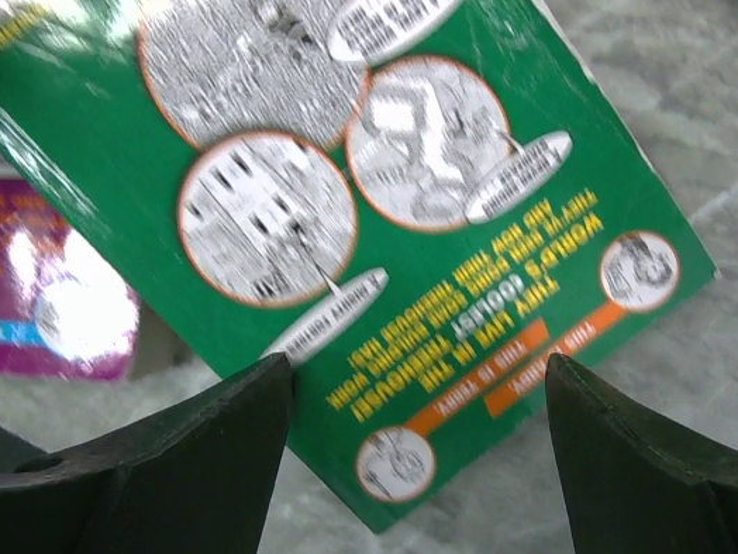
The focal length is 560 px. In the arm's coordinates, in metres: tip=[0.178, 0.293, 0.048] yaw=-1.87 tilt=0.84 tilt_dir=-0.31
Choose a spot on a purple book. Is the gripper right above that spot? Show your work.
Purple book: pixel (57, 316)
Going straight down, the gripper lands at: (417, 365)
Offset right in the image ≈ -0.102 m
Offset up in the image ≈ 0.013 m
Image right, in the arm's axes = (cos(yaw), sin(yaw)) = (cos(-1.87), sin(-1.87)) = (-0.295, -0.956)
Image up, in the arm's axes = (-sin(yaw), cos(yaw)) = (0.956, -0.295)
Move = offset right · image right + offset up · image up = -0.102 · (-0.295, -0.956) + 0.013 · (0.956, -0.295) = (0.043, 0.094) m
New position = tip + move = (0.178, 0.293) + (0.043, 0.094) = (0.221, 0.387) m
Distance to move = √(0.043² + 0.094²) = 0.103 m
Lined up (within 0.02 m)? 0.103 ≥ 0.02, so no
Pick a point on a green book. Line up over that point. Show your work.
Green book: pixel (366, 175)
Going straight down, the gripper lands at: (417, 365)
Offset right in the image ≈ -0.013 m
Offset up in the image ≈ 0.052 m
Image right, in the arm's axes = (cos(yaw), sin(yaw)) = (cos(-1.87), sin(-1.87)) = (-0.295, -0.956)
Image up, in the arm's axes = (-sin(yaw), cos(yaw)) = (0.956, -0.295)
Move = offset right · image right + offset up · image up = -0.013 · (-0.295, -0.956) + 0.052 · (0.956, -0.295) = (0.054, -0.003) m
New position = tip + move = (0.178, 0.293) + (0.054, -0.003) = (0.232, 0.290) m
Distance to move = √(0.054² + (-0.003)²) = 0.054 m
Already lined up (within 0.02 m)? 0.054 ≥ 0.02, so no
